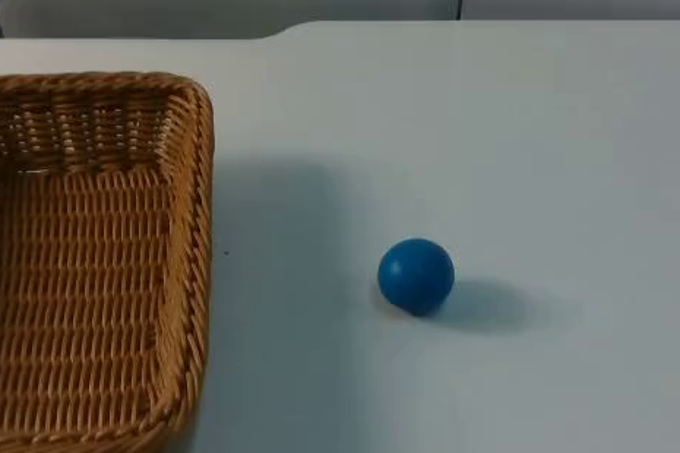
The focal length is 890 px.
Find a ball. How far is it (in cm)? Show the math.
Location: (414, 276)
Edge pixels: (382, 258), (449, 292)
Size in pixels = √((449 - 382)² + (292 - 258)²) = 75 px
True size ≈ 4.2 cm
Distance from the camera = focal length · true size / size in pixels = 890 · 4.2 / 75 = 49.8 cm
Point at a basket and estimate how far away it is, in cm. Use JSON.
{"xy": [193, 256], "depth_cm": 46.6}
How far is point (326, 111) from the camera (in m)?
0.657
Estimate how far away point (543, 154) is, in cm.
61.7
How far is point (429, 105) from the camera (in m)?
0.658
